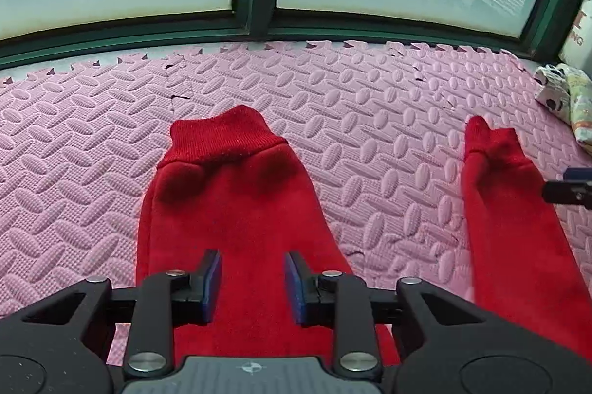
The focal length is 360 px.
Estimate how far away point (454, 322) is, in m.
0.073
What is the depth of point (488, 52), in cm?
51.0
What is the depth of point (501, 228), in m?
0.237
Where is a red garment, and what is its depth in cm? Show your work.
Position in the image: (231, 187)
Opposite edges: (138, 233), (330, 234)
Size in pixels = √((330 - 138)² + (234 - 233)²) = 192 px
Real size ≈ 11.8 cm
Distance from the camera = focal length × real size / size in pixels = 360 × 11.8 / 192 = 22.1 cm
